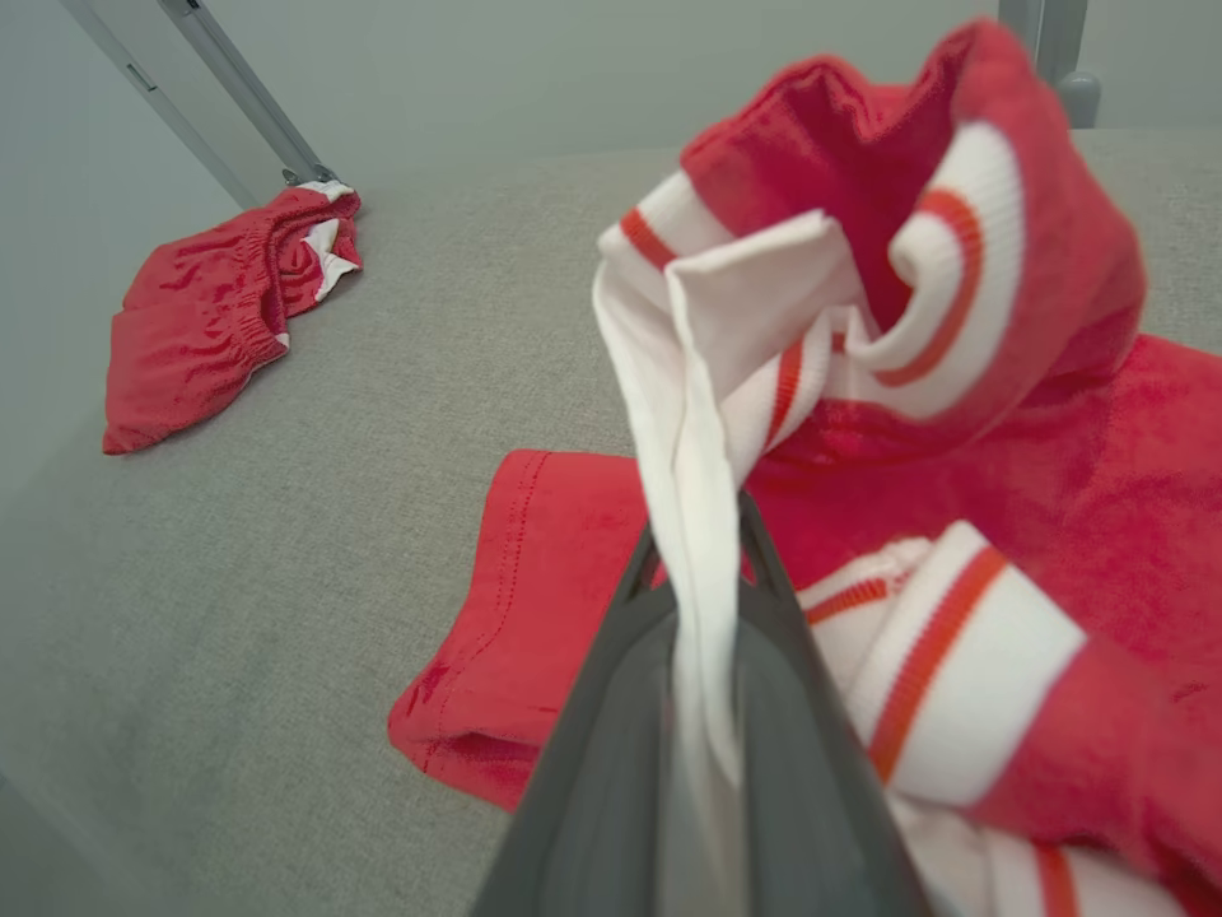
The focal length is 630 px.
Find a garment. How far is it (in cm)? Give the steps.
Position in the image: (224, 282)
Edges: (106, 405), (347, 186)
Apparent size = √((347 - 106)² + (405 - 186)²) = 326 px
Real size ≈ 21.5 cm
Depth = focal length × real size / apparent size = 630 × 21.5 / 326 = 41.5 cm
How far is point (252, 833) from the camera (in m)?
0.218
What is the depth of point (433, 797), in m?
0.205
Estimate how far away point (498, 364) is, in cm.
31.1
